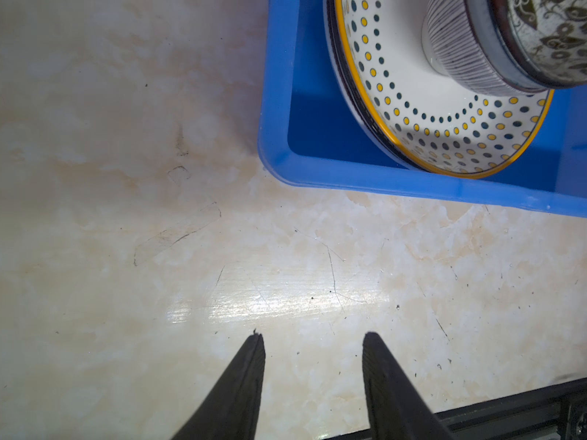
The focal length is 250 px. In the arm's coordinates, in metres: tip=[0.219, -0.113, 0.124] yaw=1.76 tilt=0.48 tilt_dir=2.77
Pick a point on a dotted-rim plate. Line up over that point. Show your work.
Dotted-rim plate: at (450, 129)
Spot straight below the gripper: (269, 266)
Offset right in the picture ≈ 0.145 m
Offset up in the picture ≈ 0.107 m
Picture right, in the arm's axes = (cos(yaw), sin(yaw)) = (cos(1.76), sin(1.76)) = (-0.188, 0.982)
Picture up, in the arm's axes = (-sin(yaw), cos(yaw)) = (-0.982, -0.188)
Move = offset right × picture right + offset up × picture up = 0.145 × (-0.188, 0.982) + 0.107 × (-0.982, -0.188) = (-0.132, 0.122) m
Target = tip + move = (0.219, -0.113) + (-0.132, 0.122) = (0.087, 0.009) m
Distance to move = √((-0.132)² + 0.122²) = 0.180 m
Lined up to begin with (within 0.02 m)? 0.180 ≥ 0.02, so no
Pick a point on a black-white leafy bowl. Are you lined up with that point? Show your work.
Black-white leafy bowl: at (572, 37)
Spot straight below the gripper: (269, 266)
Offset right in the picture ≈ 0.177 m
Offset up in the picture ≈ 0.147 m
Picture right, in the arm's axes = (cos(yaw), sin(yaw)) = (cos(1.76), sin(1.76)) = (-0.188, 0.982)
Picture up, in the arm's axes = (-sin(yaw), cos(yaw)) = (-0.982, -0.188)
Move = offset right × picture right + offset up × picture up = 0.177 × (-0.188, 0.982) + 0.147 × (-0.982, -0.188) = (-0.178, 0.146) m
Target = tip + move = (0.219, -0.113) + (-0.178, 0.146) = (0.041, 0.033) m
Distance to move = √((-0.178)² + 0.146²) = 0.230 m
Lined up (within 0.02 m)? 0.230 ≥ 0.02, so no
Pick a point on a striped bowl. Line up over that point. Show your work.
Striped bowl: at (458, 61)
Spot straight below the gripper: (269, 266)
Offset right in the picture ≈ 0.104 m
Offset up in the picture ≈ 0.132 m
Picture right, in the arm's axes = (cos(yaw), sin(yaw)) = (cos(1.76), sin(1.76)) = (-0.188, 0.982)
Picture up, in the arm's axes = (-sin(yaw), cos(yaw)) = (-0.982, -0.188)
Move = offset right × picture right + offset up × picture up = 0.104 × (-0.188, 0.982) + 0.132 × (-0.982, -0.188) = (-0.149, 0.077) m
Target = tip + move = (0.219, -0.113) + (-0.149, 0.077) = (0.070, -0.036) m
Distance to move = √((-0.149)² + 0.077²) = 0.168 m
Lined up to begin with (within 0.02 m)? 0.168 ≥ 0.02, so no
